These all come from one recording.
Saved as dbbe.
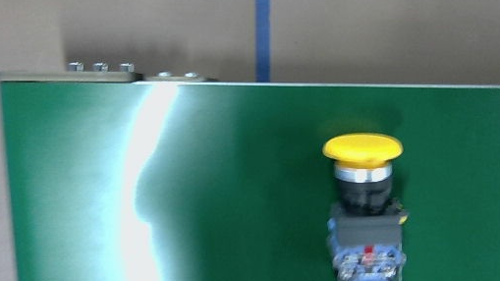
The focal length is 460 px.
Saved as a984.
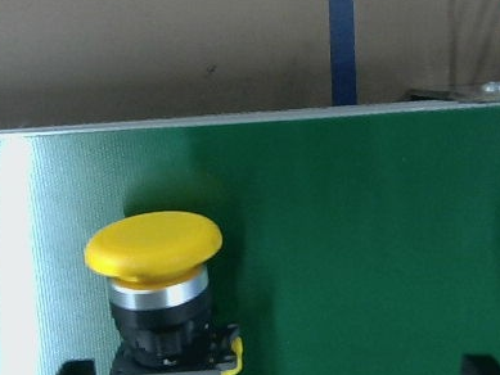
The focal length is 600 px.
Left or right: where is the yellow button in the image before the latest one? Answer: Right
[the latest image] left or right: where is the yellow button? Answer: Left
